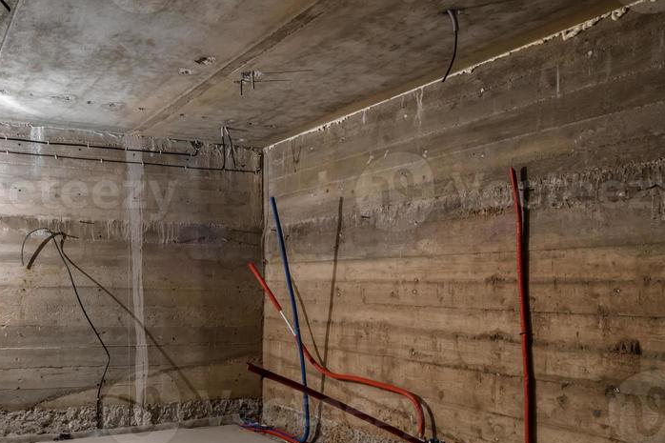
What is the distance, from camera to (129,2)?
2.55 m

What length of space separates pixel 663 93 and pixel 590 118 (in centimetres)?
31

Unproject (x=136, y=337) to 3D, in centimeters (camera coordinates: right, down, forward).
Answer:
(-162, 96, 481)

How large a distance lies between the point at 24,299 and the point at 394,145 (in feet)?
9.72

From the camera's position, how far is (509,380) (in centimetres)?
340

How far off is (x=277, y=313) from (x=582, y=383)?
2691 mm

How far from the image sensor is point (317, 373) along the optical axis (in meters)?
4.80

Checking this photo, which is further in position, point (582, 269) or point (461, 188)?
point (461, 188)

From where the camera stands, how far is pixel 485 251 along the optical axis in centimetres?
357

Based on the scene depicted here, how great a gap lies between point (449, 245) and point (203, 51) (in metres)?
1.78

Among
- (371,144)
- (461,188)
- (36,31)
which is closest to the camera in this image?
(36,31)

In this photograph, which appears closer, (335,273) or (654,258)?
(654,258)

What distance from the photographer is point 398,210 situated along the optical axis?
4.14m

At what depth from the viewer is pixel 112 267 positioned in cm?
476

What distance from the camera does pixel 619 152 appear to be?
10.0ft

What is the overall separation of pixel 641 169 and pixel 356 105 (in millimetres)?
1904

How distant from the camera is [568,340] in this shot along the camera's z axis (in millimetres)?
3173

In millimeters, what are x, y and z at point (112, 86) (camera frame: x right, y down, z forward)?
(-1379, -847, 3638)

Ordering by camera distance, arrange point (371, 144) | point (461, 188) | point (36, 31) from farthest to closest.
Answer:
point (371, 144) → point (461, 188) → point (36, 31)

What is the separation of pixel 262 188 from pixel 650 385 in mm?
3434

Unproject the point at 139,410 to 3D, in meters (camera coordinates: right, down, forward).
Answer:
(-1.59, 1.55, 4.81)

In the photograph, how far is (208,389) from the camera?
5.17 metres

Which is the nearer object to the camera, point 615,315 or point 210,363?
point 615,315
